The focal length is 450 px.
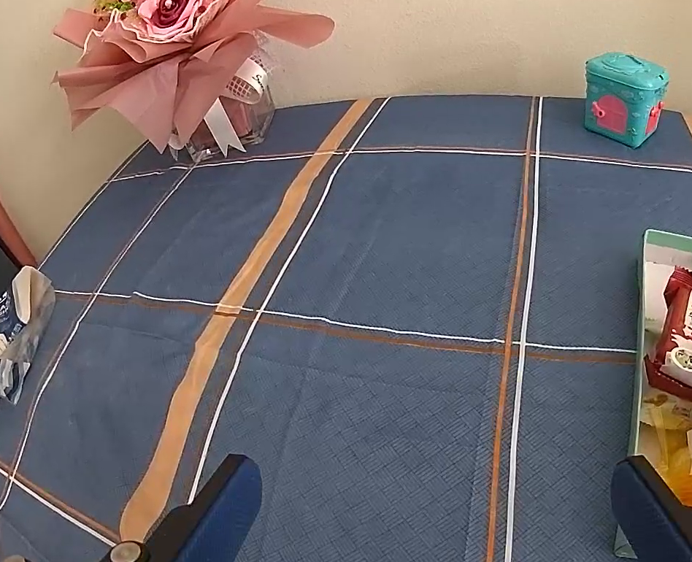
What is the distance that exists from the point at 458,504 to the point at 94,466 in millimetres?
276

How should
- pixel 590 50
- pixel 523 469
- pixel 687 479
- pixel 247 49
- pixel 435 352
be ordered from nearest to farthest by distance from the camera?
pixel 687 479 → pixel 523 469 → pixel 435 352 → pixel 247 49 → pixel 590 50

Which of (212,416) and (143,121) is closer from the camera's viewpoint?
(212,416)

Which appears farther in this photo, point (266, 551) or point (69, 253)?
point (69, 253)

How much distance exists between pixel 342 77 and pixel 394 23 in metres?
0.11

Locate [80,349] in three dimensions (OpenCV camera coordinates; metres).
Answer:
(-0.271, 0.058, 0.392)

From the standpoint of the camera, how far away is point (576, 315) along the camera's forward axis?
27.5cm

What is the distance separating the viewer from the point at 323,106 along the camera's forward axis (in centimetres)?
60.8

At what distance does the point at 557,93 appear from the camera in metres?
0.52

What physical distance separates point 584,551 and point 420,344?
6.58 inches

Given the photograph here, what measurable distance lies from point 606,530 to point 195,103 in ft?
1.70

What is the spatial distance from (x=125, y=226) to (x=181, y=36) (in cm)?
24.8

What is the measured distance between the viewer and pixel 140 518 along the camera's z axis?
255 mm

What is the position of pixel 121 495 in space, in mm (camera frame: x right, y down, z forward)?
(-171, 146, 271)

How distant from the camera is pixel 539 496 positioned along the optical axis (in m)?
0.20

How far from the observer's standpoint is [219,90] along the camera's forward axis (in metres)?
0.42

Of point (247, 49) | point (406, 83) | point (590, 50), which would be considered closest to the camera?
point (247, 49)

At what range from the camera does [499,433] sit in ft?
0.77

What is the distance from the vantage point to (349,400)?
0.28 m

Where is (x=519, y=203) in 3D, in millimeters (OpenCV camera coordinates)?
(147, -70, 364)

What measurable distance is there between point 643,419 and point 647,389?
0.02 metres

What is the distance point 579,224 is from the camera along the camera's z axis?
33.0 cm

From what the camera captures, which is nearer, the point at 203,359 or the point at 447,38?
the point at 203,359
